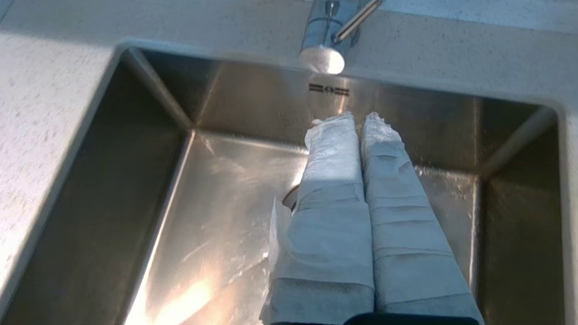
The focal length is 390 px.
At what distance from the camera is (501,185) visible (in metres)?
0.51

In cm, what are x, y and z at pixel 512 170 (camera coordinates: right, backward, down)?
(28.9, -48.0, 1.0)

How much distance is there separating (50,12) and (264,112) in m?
0.29

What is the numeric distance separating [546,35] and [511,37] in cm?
4.0

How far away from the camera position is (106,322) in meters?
0.52

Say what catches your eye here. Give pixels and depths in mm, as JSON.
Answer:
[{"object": "faucet", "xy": [331, 22], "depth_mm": 351}, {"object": "sink", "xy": [220, 233], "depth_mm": 601}]

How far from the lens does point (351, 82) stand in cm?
43.4

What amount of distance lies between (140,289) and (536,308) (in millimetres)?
502

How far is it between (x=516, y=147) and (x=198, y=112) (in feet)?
1.47

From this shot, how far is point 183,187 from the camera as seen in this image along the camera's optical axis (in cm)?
63.0

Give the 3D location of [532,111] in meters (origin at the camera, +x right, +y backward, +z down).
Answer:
(0.270, -0.406, -0.056)

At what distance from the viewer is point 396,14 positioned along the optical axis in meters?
0.44

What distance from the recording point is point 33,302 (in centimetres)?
39.6

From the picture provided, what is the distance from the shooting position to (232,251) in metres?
0.59

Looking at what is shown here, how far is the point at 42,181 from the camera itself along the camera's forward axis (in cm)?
41.2
